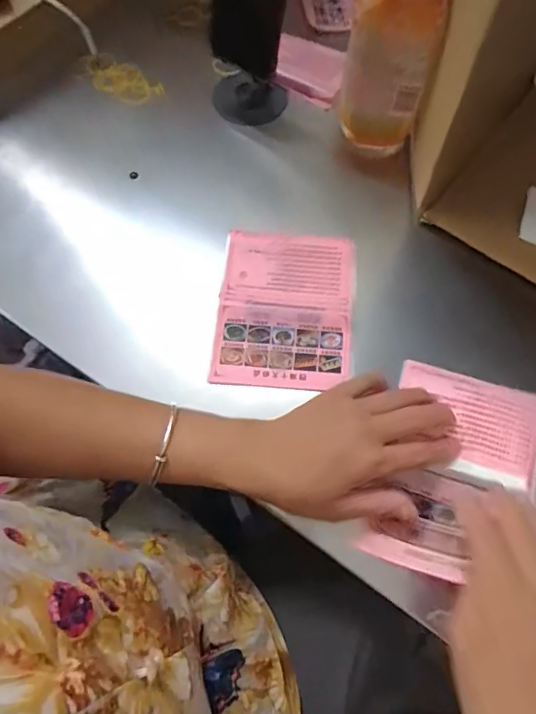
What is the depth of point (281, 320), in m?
0.413
